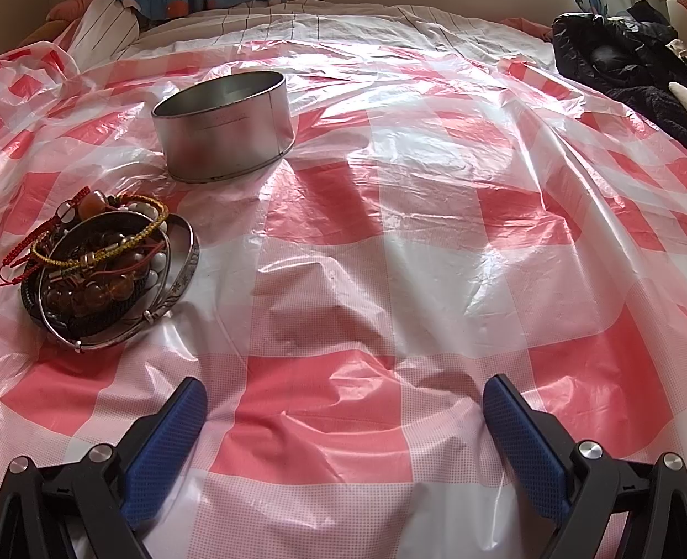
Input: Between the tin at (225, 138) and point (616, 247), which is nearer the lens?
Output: point (616, 247)
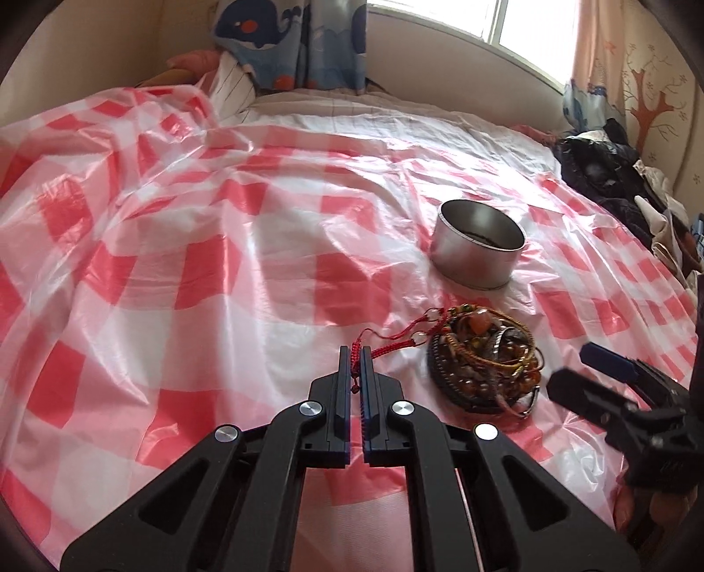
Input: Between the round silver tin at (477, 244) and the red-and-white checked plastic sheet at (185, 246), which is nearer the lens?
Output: red-and-white checked plastic sheet
